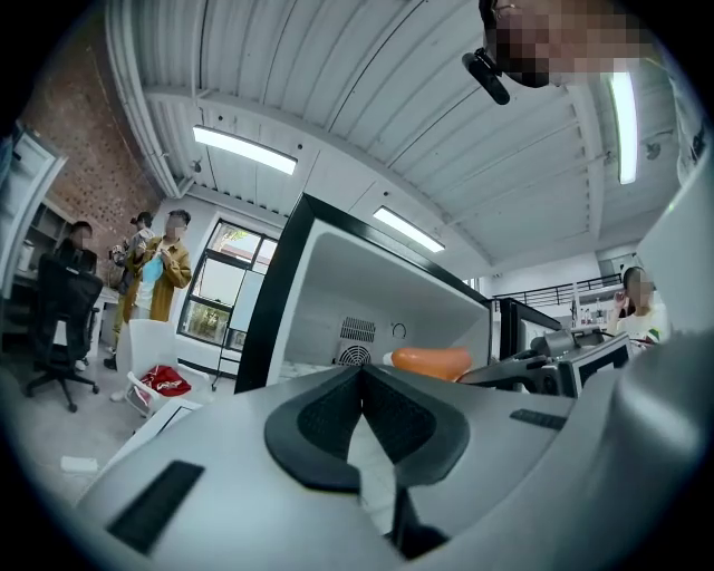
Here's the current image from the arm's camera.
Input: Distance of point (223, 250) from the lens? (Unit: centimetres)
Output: 284.2 centimetres
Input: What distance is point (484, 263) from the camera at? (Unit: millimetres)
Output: 2865 millimetres
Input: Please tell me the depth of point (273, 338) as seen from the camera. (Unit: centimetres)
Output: 11.3 centimetres
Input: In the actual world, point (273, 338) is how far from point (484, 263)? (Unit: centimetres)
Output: 377.3 centimetres
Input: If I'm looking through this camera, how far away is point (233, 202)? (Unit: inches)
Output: 105.1 inches
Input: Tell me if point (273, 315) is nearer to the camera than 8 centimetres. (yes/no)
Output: no
